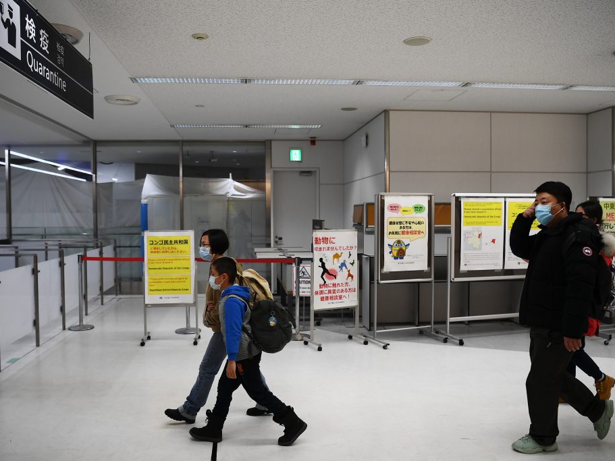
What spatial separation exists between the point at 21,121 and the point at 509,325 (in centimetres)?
741

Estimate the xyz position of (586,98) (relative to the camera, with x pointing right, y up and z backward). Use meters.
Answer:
(3.50, 1.66, -6.25)

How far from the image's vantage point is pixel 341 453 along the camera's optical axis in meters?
3.11

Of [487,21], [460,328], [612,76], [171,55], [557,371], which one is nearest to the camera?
[557,371]

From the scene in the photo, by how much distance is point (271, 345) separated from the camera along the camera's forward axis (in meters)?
3.00

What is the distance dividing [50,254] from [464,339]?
6.92 m

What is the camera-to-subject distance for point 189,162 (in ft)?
31.5

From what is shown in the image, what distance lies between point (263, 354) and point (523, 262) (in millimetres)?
3495

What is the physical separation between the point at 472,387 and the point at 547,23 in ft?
9.93

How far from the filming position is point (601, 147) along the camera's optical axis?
7.01 m

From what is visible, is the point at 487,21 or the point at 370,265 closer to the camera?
the point at 487,21

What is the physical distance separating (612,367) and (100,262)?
24.5 ft

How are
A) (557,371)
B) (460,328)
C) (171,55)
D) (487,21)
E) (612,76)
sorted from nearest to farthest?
(557,371), (487,21), (171,55), (612,76), (460,328)

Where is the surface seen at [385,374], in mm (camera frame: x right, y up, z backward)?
(739, -1363, -4686)

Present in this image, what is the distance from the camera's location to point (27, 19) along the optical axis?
8.77 ft

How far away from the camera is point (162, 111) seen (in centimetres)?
692

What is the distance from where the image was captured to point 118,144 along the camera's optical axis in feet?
31.0

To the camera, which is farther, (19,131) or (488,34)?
(19,131)

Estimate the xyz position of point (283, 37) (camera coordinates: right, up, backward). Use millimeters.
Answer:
(-199, 1578, -4049)

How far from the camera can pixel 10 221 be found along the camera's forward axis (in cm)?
802

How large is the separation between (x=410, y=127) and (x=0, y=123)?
5.58 metres

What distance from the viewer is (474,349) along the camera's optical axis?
5.60m

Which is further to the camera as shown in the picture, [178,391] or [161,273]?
[161,273]
